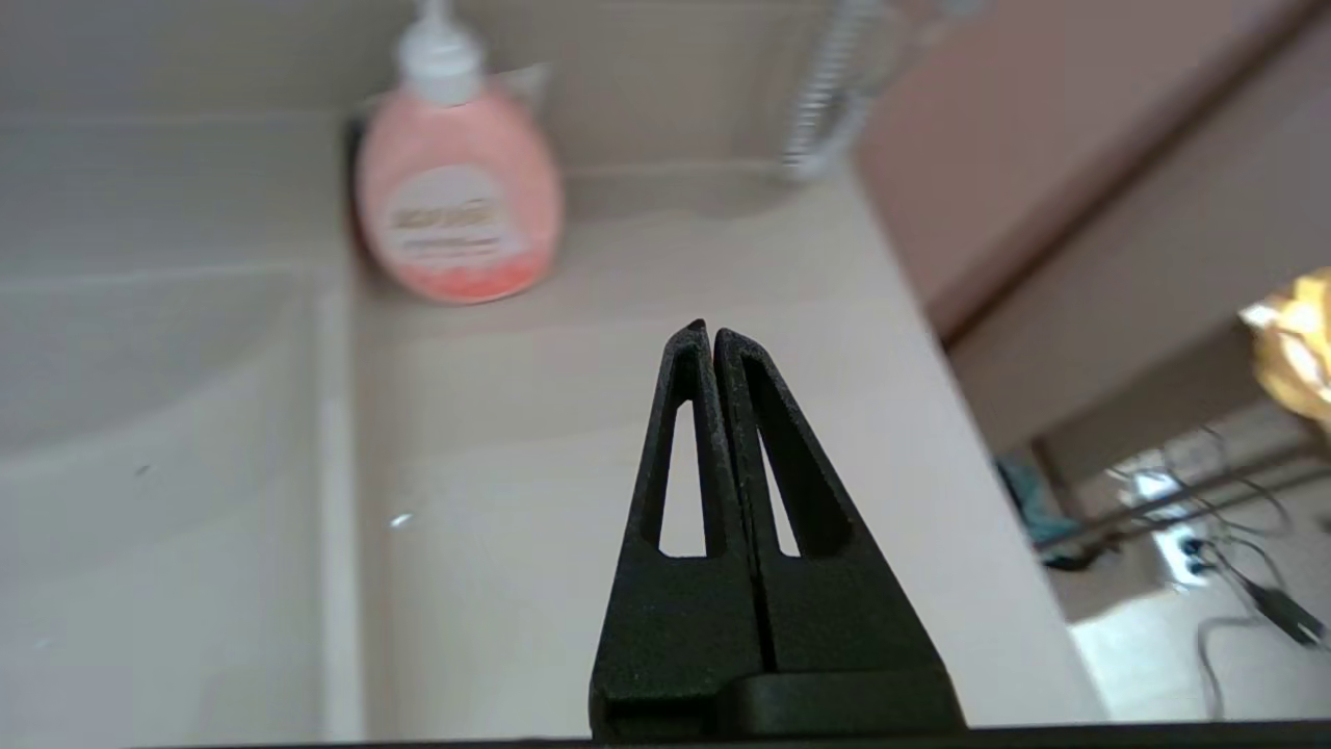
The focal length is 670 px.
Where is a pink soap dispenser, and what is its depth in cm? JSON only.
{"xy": [460, 194], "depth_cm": 32.9}
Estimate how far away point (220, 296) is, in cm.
34.3
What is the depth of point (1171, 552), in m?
1.413
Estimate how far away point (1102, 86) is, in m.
0.562
